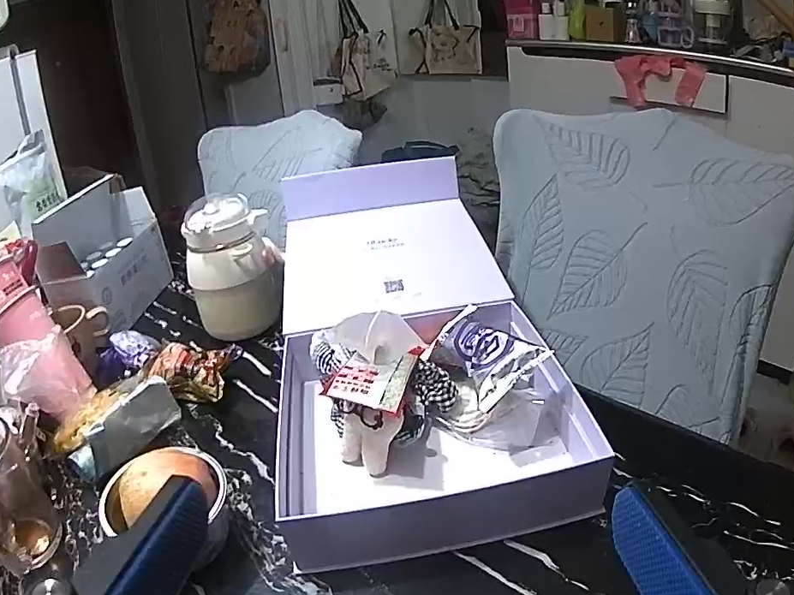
(1) To crop this photo so the cream plush animal at 369,438 stays in but the leaf-patterned chair at 647,258 is cut off, which side should I trim from, right or left?
Solution: right
(2) If this photo were flipped vertically, top to bottom, would the cream plush animal at 369,438 be on the right or left side of the leaf-patterned chair at 647,258?
Solution: left
(3) Making a collage where they overlap and the real depth order is kept, which of the cream plush animal at 369,438 or the leaf-patterned chair at 647,258 goes in front?
Solution: the cream plush animal
